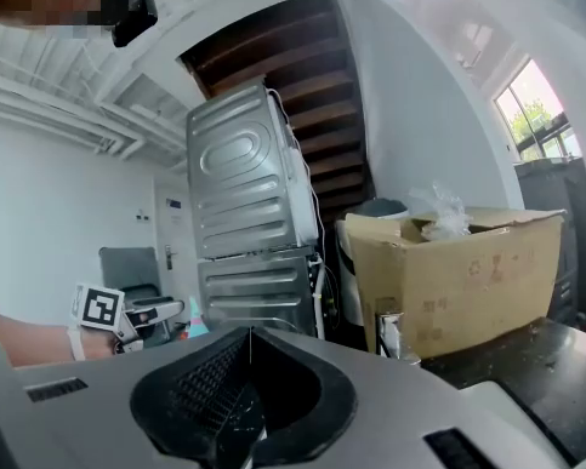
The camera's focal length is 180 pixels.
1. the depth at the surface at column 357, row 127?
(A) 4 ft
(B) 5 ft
B
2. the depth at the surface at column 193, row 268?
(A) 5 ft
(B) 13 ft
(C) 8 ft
C
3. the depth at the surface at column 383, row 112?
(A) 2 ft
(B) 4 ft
B
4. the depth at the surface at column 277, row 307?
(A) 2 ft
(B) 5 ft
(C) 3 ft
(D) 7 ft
A
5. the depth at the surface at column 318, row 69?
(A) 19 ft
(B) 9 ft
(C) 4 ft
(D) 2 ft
C
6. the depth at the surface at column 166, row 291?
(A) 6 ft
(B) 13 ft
A
